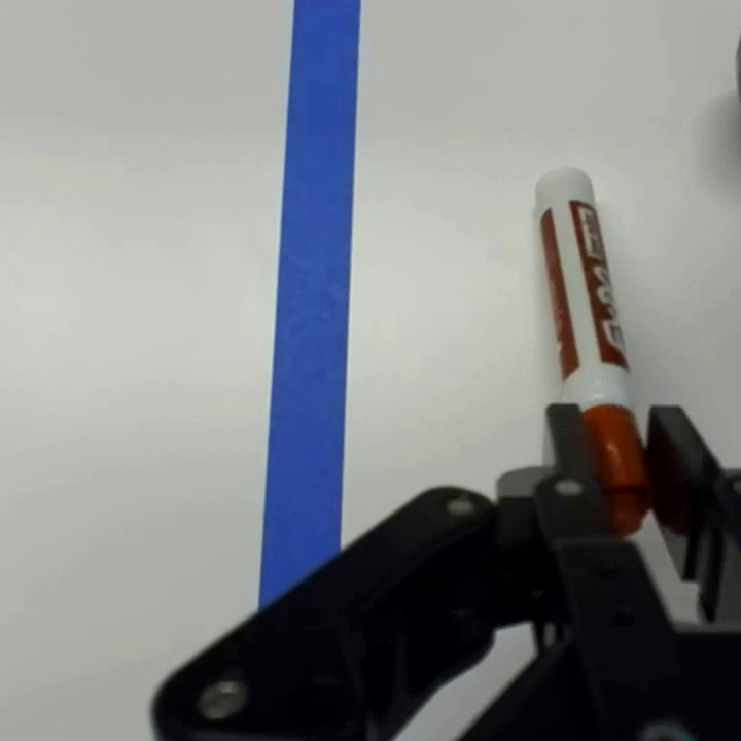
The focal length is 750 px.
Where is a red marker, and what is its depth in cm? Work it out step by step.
Position in the image: (586, 293)
Edge pixels: (558, 358), (622, 346)
Size in pixels = √((622 − 558)² + (358 − 346)²) = 65 px
Real size ≈ 1.6 cm
Depth = focal length × real size / size in pixels = 750 × 1.6 / 65 = 18.5 cm
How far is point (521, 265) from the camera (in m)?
0.245
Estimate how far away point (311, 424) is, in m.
0.237
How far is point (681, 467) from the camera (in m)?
0.138
